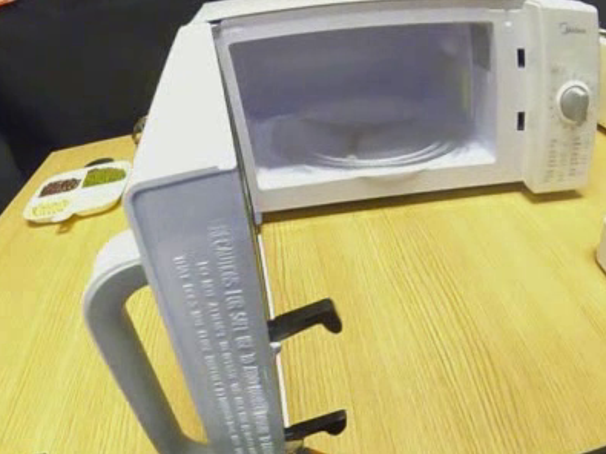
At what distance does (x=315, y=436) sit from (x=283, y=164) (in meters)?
0.344

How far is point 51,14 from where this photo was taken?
2.466 ft

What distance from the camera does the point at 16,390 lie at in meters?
0.334

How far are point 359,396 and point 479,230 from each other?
0.246 meters

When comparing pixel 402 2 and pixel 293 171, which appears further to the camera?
pixel 293 171

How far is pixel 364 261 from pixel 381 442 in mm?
204

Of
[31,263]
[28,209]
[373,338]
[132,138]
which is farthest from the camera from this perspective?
[132,138]

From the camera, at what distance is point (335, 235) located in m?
0.495

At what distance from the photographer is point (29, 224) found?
0.599 m

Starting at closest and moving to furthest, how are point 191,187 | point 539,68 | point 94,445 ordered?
point 191,187 < point 94,445 < point 539,68

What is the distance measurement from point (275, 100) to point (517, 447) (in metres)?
0.496

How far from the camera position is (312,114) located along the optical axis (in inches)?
24.01

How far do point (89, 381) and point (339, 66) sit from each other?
490 mm

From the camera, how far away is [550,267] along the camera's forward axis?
0.422 m

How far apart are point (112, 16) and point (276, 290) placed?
692mm

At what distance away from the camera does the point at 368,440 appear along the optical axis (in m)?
0.288

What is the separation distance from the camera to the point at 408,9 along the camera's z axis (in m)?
0.414

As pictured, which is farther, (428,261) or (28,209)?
(28,209)

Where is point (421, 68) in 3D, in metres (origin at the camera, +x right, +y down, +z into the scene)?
(0.164, -0.229, 0.597)

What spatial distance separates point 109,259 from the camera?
0.158 m

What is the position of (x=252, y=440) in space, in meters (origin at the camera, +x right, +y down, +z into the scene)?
(-0.016, 0.095, 0.176)

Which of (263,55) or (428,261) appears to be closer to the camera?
(428,261)

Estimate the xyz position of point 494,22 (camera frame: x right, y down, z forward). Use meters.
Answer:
(0.207, -0.228, 0.428)
